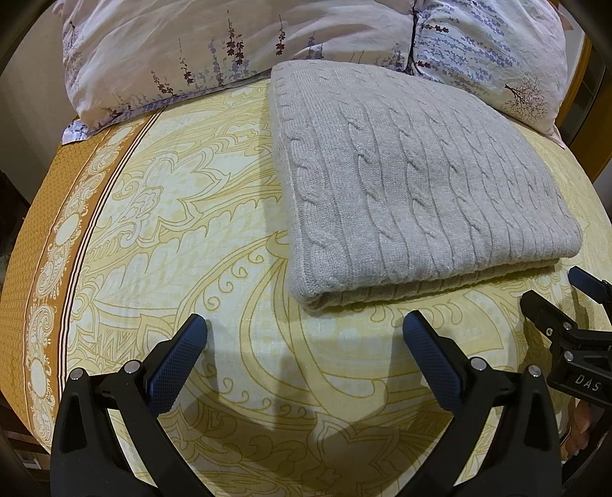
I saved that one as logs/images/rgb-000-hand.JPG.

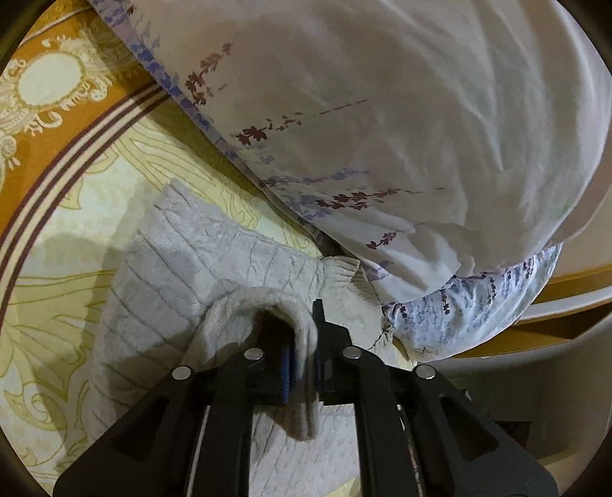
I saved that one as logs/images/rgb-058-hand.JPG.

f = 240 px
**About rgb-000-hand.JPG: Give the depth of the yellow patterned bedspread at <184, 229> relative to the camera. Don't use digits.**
one hundred thirty-four millimetres

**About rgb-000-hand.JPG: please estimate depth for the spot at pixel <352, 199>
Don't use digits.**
ninety-one millimetres

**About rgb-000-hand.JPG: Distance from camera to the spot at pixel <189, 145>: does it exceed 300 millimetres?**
nope

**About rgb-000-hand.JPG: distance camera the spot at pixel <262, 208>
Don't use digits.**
one hundred thirty-nine millimetres

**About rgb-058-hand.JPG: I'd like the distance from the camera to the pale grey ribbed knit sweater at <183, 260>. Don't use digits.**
eighty-four millimetres

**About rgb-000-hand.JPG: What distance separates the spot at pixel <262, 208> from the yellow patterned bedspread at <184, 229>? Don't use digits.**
fifty-two millimetres

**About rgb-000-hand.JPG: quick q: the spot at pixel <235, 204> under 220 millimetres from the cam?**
yep

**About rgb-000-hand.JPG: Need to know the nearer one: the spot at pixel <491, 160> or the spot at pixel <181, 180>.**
the spot at pixel <491, 160>

